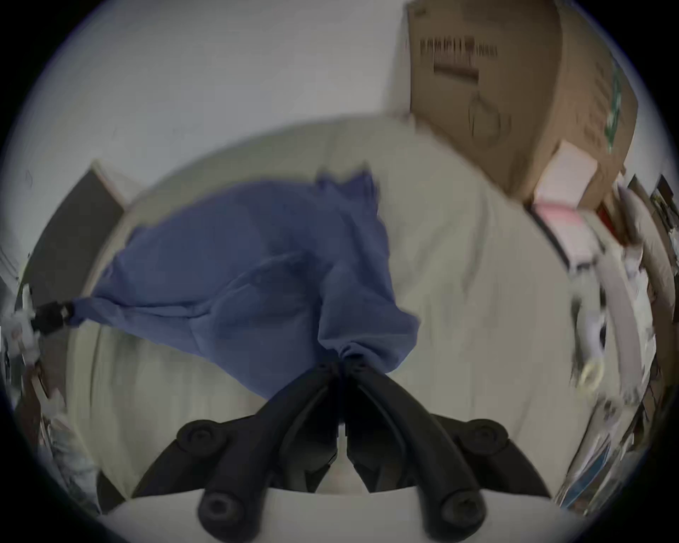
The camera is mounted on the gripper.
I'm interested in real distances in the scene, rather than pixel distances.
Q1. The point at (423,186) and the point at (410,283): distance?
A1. 165 millimetres

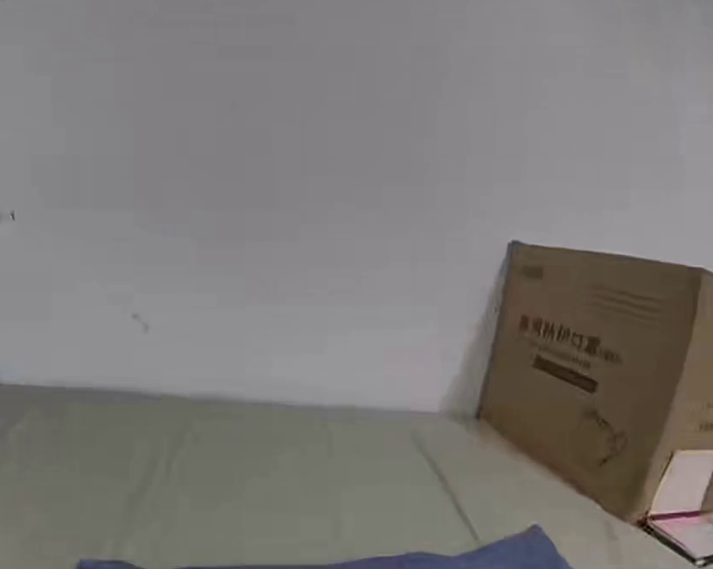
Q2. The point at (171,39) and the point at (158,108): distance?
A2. 173 millimetres

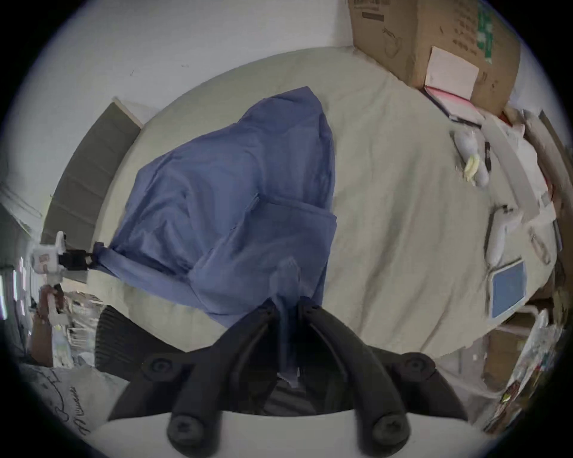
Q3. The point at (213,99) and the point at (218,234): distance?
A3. 567 millimetres

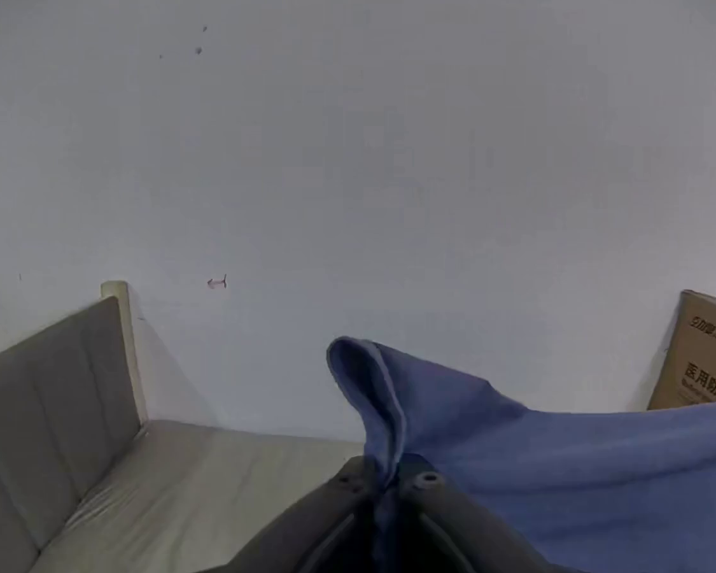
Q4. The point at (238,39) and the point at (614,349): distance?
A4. 1223 millimetres

